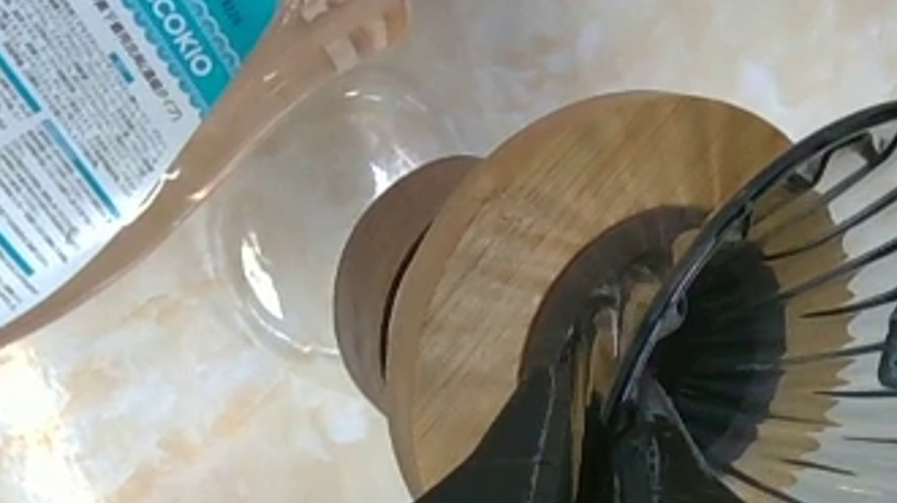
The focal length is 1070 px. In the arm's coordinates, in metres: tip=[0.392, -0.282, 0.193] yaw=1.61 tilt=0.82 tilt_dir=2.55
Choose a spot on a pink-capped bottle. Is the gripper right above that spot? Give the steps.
Pink-capped bottle: pixel (31, 137)
Where the gripper would land: (482, 344)
Offset right in the image ≈ -0.058 m
Offset up in the image ≈ 0.030 m
Image right, in the arm's axes = (cos(yaw), sin(yaw)) = (cos(1.61), sin(1.61)) = (-0.039, 0.999)
Image up, in the arm's axes = (-sin(yaw), cos(yaw)) = (-0.999, -0.039)
Move = offset right × image right + offset up × image up = -0.058 × (-0.039, 0.999) + 0.030 × (-0.999, -0.039) = (-0.028, -0.059) m
Goal = tip + move = (0.392, -0.282) + (-0.028, -0.059) = (0.364, -0.341) m
Distance to move = √((-0.028)² + (-0.059)²) = 0.065 m
Lined up (within 0.02 m)? 0.065 ≥ 0.02, so no
